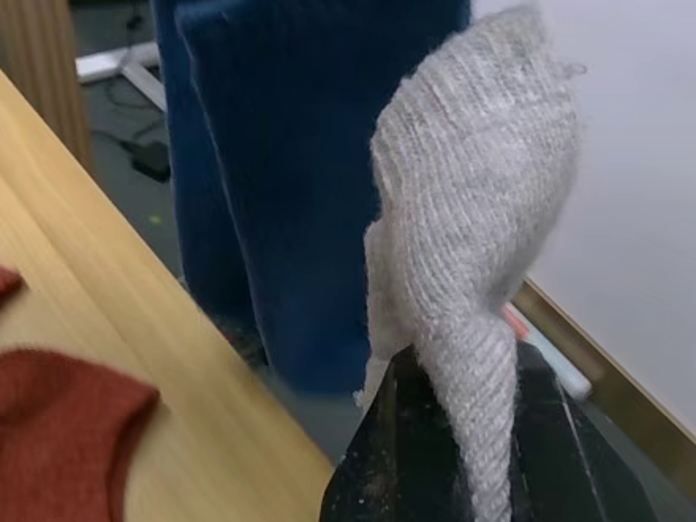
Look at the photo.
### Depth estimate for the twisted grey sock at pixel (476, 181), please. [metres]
About 0.073 m

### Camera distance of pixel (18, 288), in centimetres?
About 26.9 cm

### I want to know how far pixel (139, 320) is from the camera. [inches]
About 10.6 in

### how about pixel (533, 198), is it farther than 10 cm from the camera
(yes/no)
No

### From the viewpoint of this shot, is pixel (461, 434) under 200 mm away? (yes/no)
Yes

